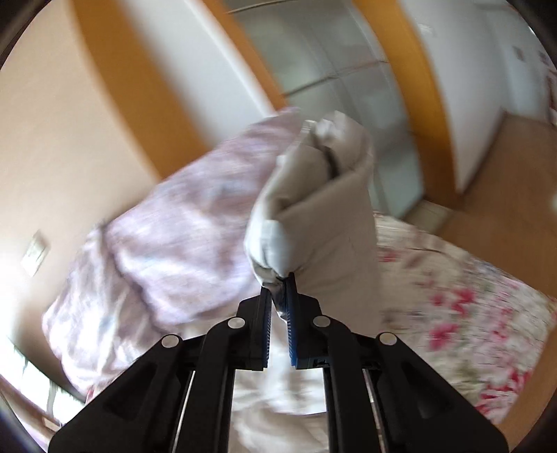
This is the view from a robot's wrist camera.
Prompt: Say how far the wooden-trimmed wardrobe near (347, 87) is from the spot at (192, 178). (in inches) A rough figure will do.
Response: 35 inches.

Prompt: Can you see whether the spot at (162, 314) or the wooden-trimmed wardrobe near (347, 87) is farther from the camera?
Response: The wooden-trimmed wardrobe near (347, 87).

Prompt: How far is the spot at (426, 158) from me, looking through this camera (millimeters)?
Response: 1146 millimeters.

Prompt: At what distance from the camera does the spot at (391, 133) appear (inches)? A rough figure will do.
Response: 41 inches.

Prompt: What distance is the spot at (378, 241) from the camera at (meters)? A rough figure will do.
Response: 0.42 meters.

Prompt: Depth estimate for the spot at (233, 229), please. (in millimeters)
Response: 424 millimeters.

